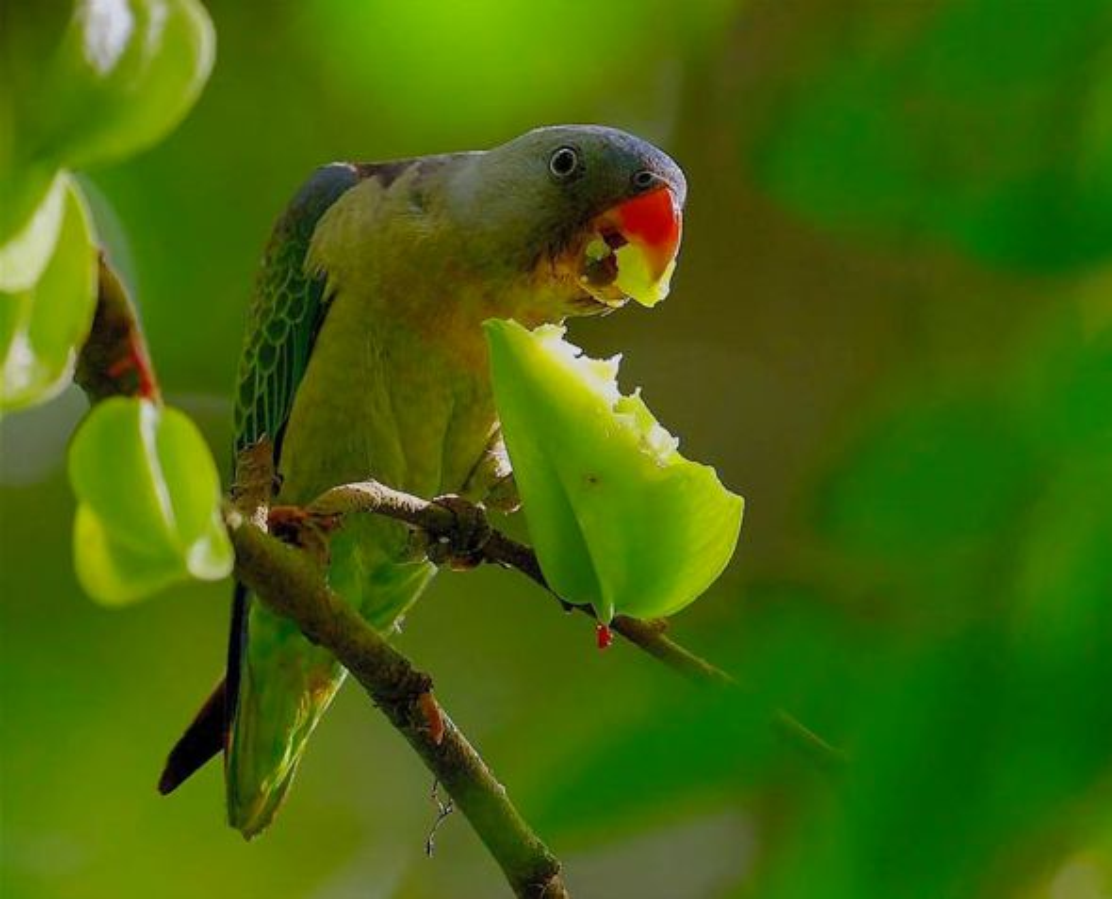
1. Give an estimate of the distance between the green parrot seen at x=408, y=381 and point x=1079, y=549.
About 26.2 centimeters apart.
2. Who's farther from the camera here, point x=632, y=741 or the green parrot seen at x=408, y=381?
The green parrot seen at x=408, y=381.
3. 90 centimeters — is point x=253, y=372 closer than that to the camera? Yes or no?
yes
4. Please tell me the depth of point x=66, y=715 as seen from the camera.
38.6 centimeters or so.
